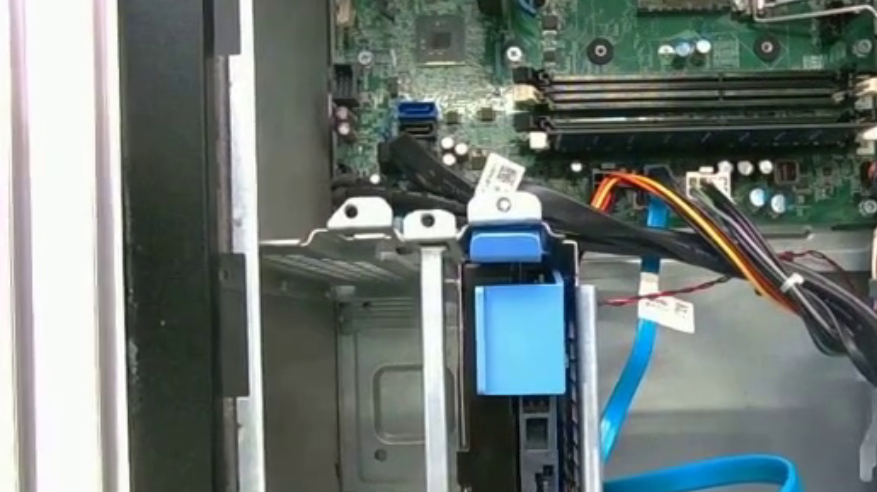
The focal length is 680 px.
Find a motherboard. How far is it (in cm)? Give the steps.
Location: (578, 41)
Edge pixels: (332, 65), (876, 65)
Size in the image = 876 − 332 = 544 px
True size ≈ 24.2 cm
Depth = focal length × true size / size in the image = 680 × 24.2 / 544 = 30.2 cm
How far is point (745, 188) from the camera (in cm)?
30.0
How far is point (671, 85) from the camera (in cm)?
29.5
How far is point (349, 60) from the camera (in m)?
0.300
